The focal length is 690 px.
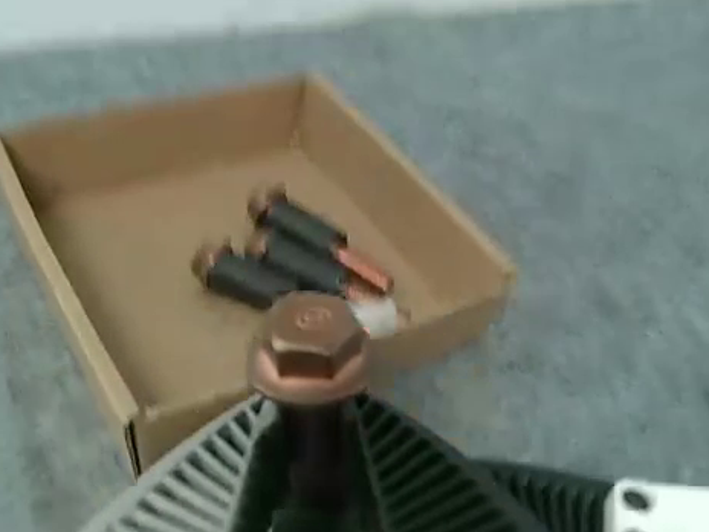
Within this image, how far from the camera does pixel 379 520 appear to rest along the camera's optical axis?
0.293ft

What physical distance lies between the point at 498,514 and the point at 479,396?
0.593 ft

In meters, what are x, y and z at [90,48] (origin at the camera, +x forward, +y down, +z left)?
(0.407, -0.125, 0.151)

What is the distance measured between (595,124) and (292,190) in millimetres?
198

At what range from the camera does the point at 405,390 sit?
262 mm

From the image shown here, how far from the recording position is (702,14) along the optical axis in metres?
0.534

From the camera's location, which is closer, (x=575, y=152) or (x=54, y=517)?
(x=54, y=517)

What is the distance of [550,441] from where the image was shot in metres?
0.253

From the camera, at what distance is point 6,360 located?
0.776 feet

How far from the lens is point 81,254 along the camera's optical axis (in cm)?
29.4

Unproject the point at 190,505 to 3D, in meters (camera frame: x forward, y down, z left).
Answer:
(0.091, 0.032, 0.022)

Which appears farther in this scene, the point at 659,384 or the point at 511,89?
the point at 511,89

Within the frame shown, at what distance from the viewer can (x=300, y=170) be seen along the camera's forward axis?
1.153 feet

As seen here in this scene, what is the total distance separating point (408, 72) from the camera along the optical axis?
0.434 meters

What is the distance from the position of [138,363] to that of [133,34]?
24.6 cm

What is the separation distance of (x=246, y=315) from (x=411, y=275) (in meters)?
0.078

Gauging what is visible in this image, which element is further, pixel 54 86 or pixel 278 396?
pixel 54 86
